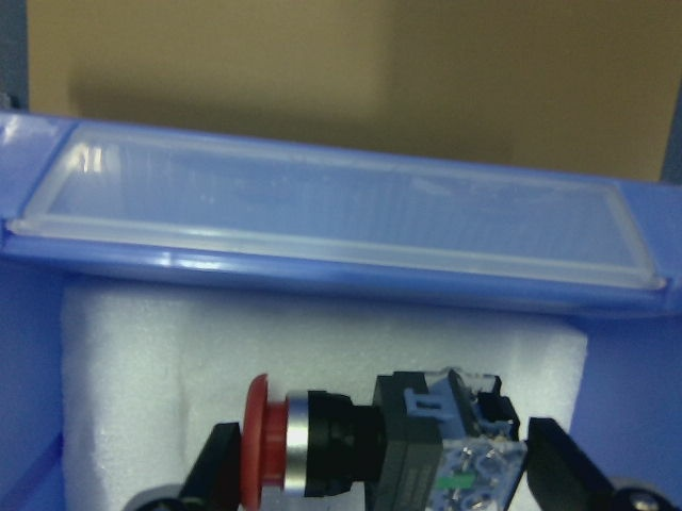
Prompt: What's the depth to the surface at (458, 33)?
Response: Approximately 17.5 centimeters

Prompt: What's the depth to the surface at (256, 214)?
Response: Approximately 12.3 centimeters

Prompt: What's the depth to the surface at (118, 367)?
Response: Approximately 16.6 centimeters

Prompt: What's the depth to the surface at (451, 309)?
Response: Approximately 17.1 centimeters

